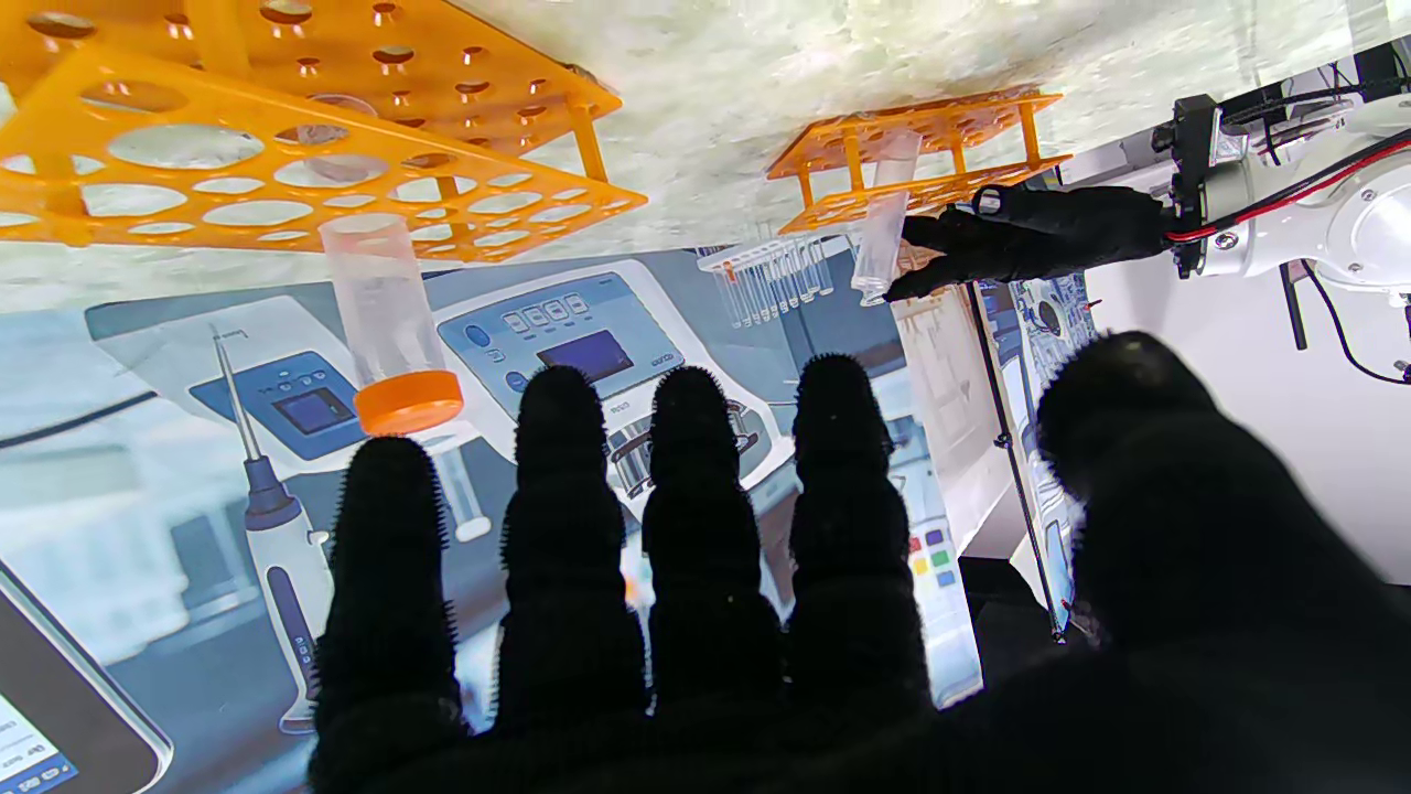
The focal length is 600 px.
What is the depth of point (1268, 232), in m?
0.36
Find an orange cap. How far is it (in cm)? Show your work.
Pixel: (413, 400)
Opposite edges: (401, 375), (416, 430)
Size in pixels = √((416 − 401)² + (430 − 375)²) = 57 px
Actual size ≈ 2.0 cm
Distance = focal length × actual size / size in pixels = 600 × 2.0 / 57 = 21.1 cm
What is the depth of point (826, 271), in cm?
131.1
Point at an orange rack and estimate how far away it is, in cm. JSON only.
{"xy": [428, 78], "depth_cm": 22.4}
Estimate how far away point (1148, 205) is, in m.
0.40
